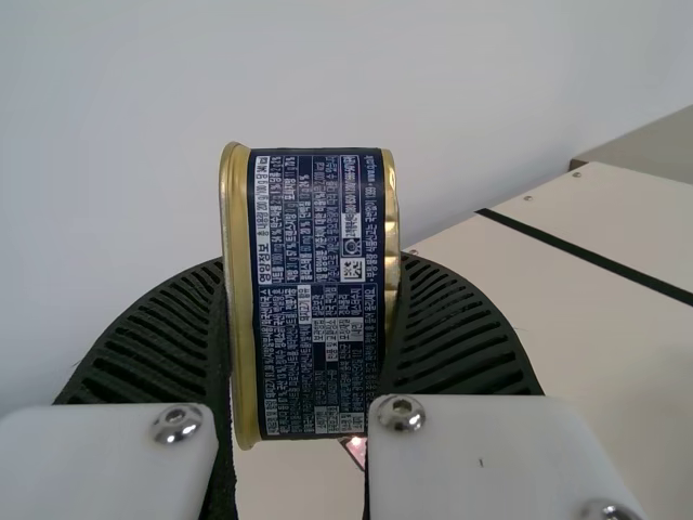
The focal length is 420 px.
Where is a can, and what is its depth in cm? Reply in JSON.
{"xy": [311, 213], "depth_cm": 10.8}
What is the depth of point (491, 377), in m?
0.083
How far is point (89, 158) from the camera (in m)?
0.416
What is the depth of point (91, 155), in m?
0.416
